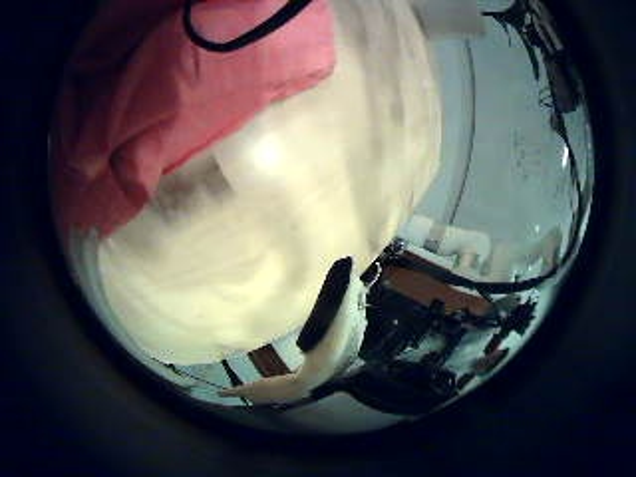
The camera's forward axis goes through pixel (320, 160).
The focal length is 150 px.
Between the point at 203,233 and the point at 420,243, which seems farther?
the point at 420,243

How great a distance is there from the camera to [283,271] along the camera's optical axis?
0.482 ft

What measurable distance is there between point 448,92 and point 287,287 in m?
1.181

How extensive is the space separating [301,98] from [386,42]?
200 mm

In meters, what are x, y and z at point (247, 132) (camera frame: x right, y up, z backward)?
(-0.054, 0.021, -0.104)

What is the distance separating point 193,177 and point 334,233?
17.3 centimetres

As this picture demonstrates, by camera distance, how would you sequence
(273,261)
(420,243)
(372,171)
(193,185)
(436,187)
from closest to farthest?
(193,185) → (273,261) → (372,171) → (420,243) → (436,187)

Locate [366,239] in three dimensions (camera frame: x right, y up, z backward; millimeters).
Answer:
(85, -145, -251)

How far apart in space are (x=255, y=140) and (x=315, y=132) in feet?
0.185

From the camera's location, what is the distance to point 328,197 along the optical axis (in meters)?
0.169

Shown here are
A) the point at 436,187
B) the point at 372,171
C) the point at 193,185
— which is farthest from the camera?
the point at 436,187

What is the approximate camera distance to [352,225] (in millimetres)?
212

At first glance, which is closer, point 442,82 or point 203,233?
point 203,233

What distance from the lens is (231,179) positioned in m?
0.103

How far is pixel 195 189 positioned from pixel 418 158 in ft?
1.431

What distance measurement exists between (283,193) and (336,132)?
84 mm

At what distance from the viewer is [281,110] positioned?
11.7cm

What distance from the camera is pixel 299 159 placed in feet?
0.448

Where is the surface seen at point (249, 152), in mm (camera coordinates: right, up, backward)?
(-54, 7, -108)

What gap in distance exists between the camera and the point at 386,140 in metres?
0.228

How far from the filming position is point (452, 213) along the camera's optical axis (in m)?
0.956

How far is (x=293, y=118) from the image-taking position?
4.93 inches

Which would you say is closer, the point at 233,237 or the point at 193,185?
the point at 193,185
